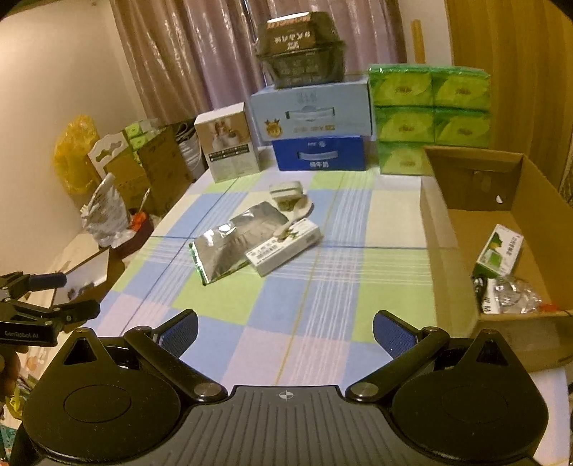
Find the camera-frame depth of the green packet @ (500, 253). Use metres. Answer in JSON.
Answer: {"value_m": 0.30}
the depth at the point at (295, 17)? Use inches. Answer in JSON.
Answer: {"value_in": 16}
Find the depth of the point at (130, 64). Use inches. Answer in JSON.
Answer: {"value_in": 53}
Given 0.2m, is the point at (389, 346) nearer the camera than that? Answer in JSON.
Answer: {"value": true}
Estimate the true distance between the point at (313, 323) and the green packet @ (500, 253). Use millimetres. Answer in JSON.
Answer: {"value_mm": 292}
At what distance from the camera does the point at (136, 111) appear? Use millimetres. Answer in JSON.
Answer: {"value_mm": 1636}
